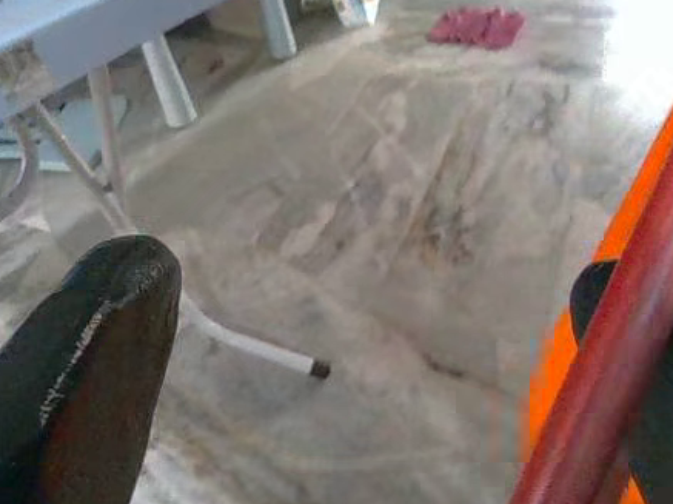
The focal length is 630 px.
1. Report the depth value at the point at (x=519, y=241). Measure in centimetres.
about 124.7 cm
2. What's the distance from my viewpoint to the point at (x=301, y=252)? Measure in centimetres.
about 131.3 cm
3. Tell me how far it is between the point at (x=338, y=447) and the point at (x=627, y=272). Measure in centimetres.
about 94.1 cm
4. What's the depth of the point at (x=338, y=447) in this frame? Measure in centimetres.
about 97.6 cm
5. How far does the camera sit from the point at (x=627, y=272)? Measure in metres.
about 0.085 m
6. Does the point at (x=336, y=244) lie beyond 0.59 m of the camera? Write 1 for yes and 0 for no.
1
